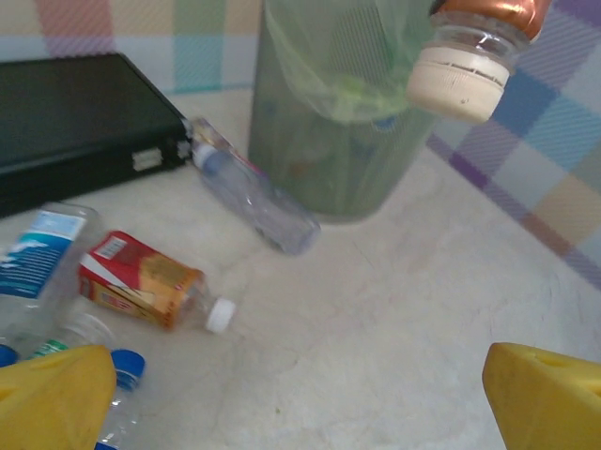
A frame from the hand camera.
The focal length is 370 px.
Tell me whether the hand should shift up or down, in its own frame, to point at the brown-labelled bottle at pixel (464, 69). up
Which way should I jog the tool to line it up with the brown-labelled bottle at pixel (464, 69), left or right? right
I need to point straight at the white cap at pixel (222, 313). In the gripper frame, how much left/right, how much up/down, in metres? 0.063 left, then 0.135 down
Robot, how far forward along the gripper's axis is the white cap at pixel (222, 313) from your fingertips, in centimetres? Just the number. 18.5
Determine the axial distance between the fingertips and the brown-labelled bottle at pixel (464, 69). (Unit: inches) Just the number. 2.7
